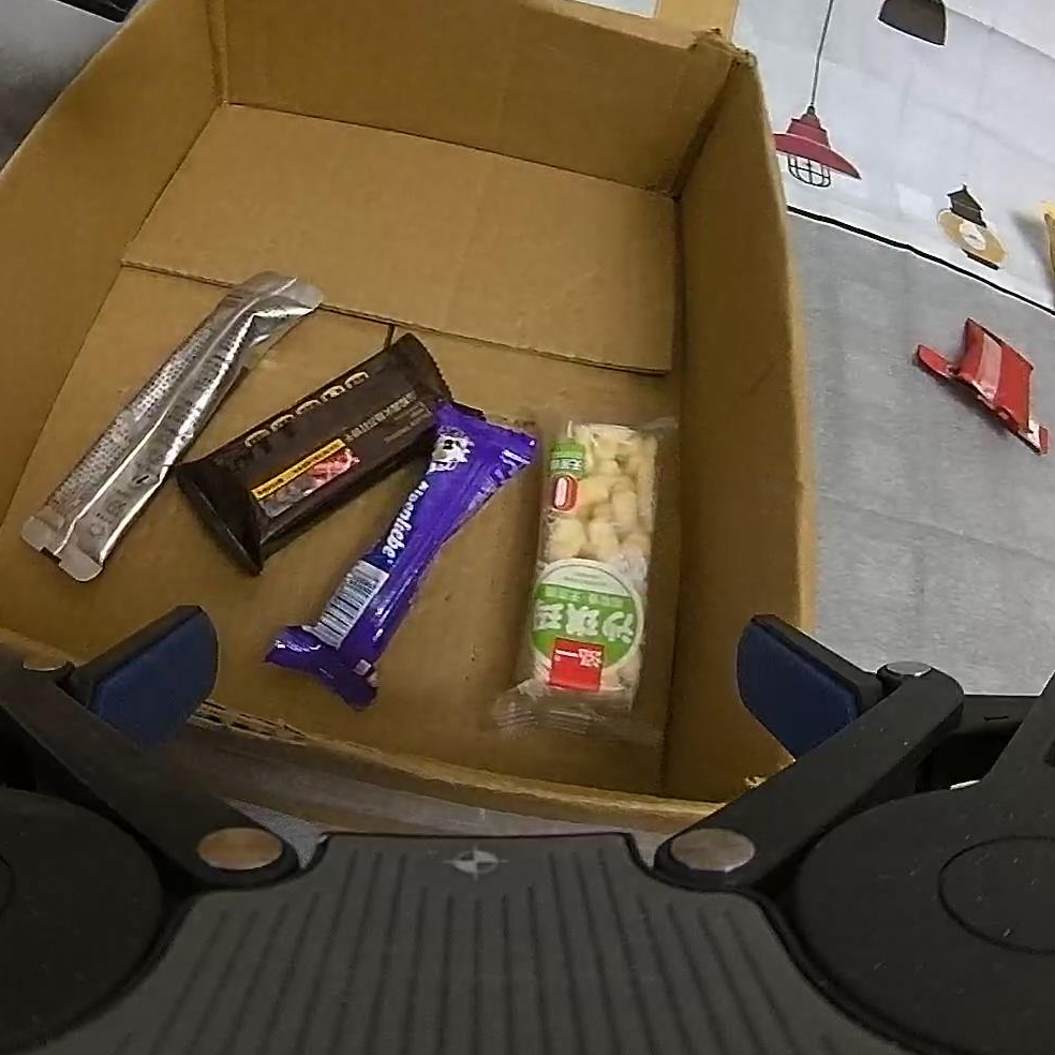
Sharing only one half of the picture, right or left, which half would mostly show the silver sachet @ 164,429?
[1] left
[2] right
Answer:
1
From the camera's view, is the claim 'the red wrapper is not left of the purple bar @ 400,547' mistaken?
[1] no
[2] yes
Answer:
1
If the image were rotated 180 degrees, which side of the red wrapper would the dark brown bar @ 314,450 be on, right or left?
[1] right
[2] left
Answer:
1
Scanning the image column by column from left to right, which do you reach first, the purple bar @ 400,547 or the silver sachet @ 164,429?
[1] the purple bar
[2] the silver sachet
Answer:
2
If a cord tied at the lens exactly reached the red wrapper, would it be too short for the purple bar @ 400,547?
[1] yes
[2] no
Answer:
2
